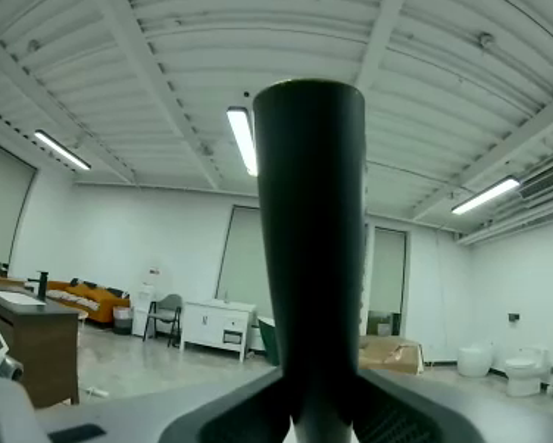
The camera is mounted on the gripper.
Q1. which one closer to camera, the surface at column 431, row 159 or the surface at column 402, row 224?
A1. The surface at column 431, row 159

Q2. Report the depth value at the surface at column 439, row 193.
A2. 287 centimeters

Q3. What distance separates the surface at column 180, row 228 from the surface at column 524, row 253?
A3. 595 centimeters

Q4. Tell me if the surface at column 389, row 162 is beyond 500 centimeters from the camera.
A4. No

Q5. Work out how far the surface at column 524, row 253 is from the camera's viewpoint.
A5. 216 centimeters

